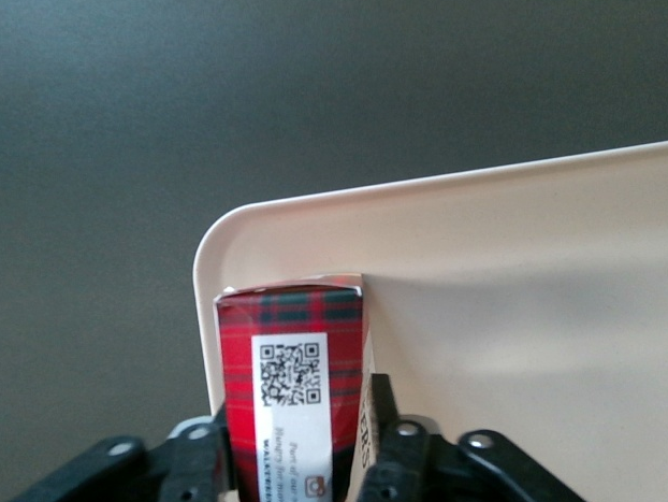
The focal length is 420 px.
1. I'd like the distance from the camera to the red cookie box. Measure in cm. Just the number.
10.2
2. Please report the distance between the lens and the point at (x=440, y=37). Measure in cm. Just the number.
21.1
